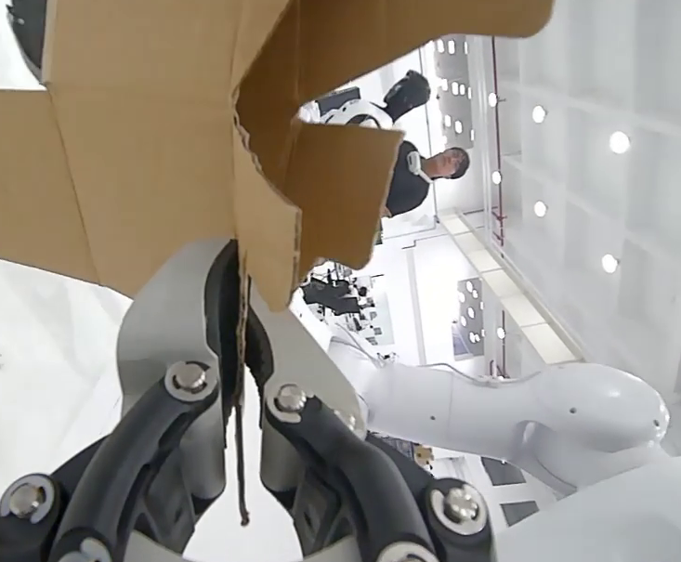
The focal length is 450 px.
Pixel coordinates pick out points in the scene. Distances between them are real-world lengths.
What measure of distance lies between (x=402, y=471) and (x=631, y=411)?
1.603ft

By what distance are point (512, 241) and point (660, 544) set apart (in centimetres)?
767.7

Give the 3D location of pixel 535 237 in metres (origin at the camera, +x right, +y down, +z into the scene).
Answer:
(2.816, -0.643, 7.245)

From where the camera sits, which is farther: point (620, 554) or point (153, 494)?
point (620, 554)

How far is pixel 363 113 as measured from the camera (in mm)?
2339

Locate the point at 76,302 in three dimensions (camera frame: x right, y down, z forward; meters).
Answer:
(-0.253, 0.021, 0.390)

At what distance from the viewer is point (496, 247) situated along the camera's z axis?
7549 mm

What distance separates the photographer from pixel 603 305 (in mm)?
6516

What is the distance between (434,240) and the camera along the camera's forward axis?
745.1 centimetres

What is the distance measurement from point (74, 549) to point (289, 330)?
63 mm

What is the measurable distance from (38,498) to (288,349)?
0.056m

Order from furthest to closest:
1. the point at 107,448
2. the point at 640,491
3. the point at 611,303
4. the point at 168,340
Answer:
the point at 611,303
the point at 640,491
the point at 168,340
the point at 107,448

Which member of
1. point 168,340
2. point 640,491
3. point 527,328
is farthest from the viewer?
point 527,328

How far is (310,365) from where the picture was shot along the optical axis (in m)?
0.098

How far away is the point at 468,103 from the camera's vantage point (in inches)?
282.57

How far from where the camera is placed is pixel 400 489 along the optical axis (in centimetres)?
7.5

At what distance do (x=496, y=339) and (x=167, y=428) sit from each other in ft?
25.109

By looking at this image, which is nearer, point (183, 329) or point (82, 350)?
point (183, 329)

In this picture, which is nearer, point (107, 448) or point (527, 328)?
point (107, 448)

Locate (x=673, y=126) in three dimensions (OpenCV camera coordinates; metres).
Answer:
(3.232, -1.513, 4.936)

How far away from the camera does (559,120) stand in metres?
6.188

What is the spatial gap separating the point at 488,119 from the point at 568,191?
5.341 feet

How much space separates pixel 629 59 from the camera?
511.9cm
